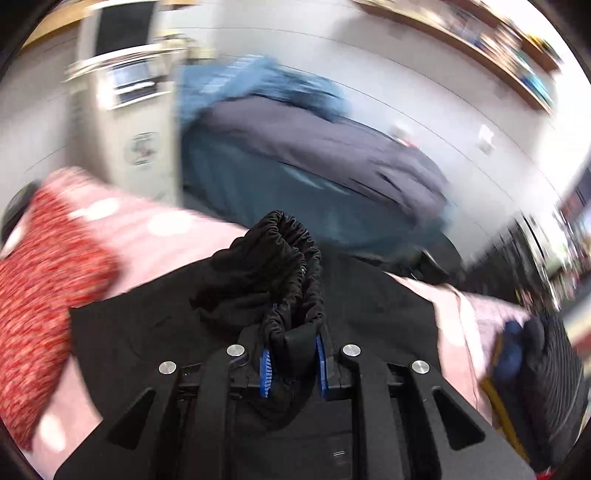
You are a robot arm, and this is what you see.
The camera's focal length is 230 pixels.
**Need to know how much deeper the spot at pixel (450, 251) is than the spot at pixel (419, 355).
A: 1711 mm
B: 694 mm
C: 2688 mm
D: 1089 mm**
B

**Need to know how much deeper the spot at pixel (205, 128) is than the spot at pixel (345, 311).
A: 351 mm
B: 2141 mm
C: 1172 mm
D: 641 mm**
D

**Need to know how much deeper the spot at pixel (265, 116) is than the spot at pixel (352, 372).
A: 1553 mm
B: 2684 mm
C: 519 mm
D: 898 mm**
D

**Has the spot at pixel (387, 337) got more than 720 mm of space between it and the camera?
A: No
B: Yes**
A

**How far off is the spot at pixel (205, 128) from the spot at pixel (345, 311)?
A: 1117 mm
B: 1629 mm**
A

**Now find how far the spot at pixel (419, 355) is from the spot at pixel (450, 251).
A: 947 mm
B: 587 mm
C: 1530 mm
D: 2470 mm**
A

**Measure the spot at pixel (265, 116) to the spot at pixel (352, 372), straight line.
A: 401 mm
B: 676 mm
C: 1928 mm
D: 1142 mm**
D

